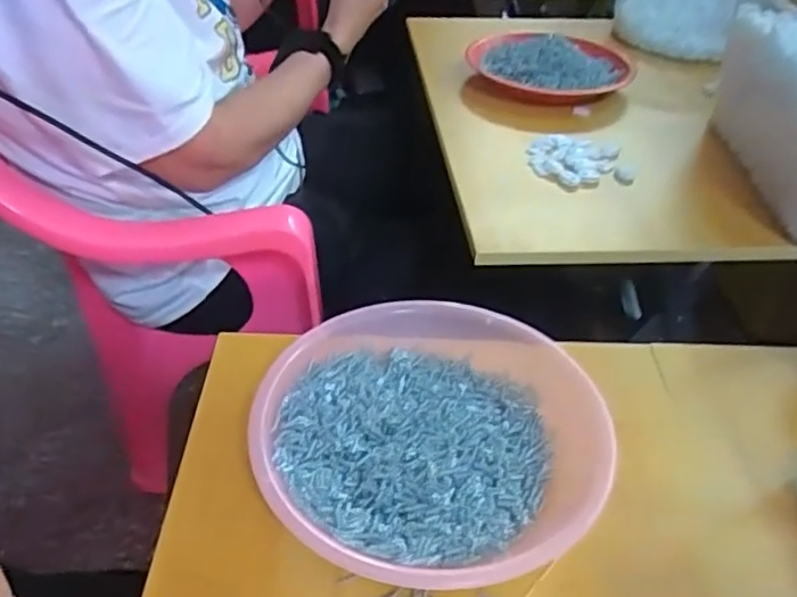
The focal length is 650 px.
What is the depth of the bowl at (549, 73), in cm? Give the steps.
Opposite edges: (466, 61), (633, 76)
Real size ≈ 19.8 cm
Size in the image = √((633 − 466)² + (76 − 61)²) = 168 px
Depth = focal length × real size ÷ size in the image = 650 × 19.8 ÷ 168 = 76.6 cm
